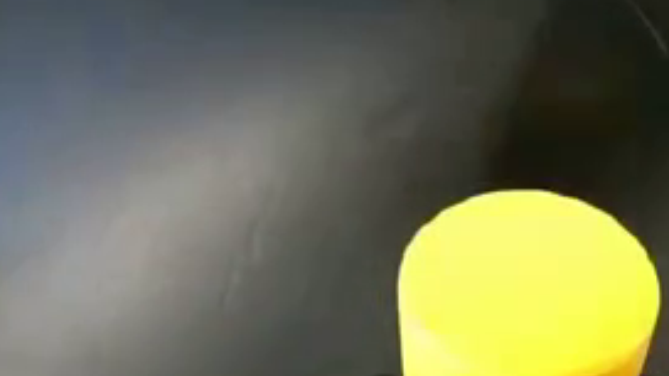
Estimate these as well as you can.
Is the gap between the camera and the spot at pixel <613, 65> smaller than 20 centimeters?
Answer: yes
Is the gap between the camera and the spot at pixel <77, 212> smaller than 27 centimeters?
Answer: yes
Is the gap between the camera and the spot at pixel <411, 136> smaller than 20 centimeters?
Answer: yes
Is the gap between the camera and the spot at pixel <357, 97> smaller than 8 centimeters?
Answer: no
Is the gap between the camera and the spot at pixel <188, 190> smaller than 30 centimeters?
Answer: yes
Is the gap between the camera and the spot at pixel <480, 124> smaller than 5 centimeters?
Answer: no
